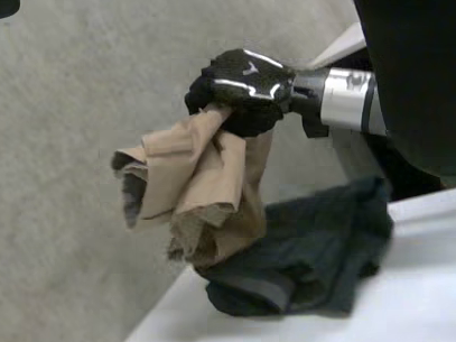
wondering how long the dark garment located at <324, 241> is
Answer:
~259 mm
